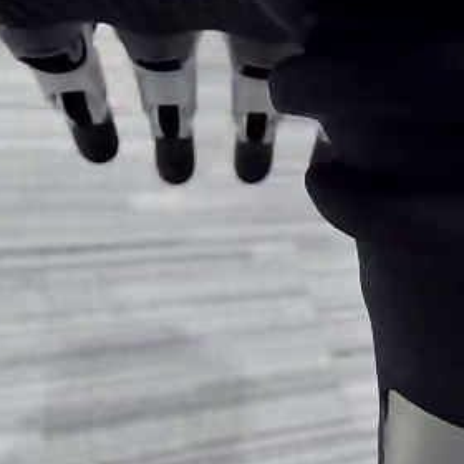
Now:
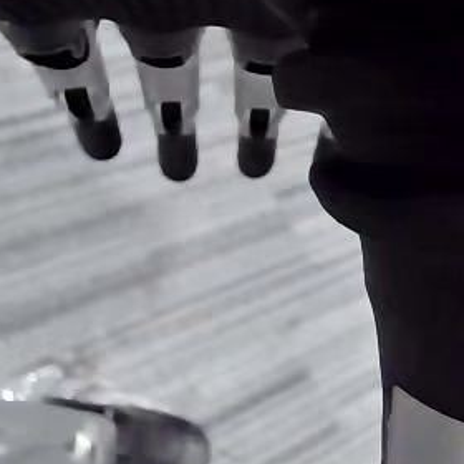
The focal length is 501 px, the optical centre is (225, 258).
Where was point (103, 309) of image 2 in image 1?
[144, 430]
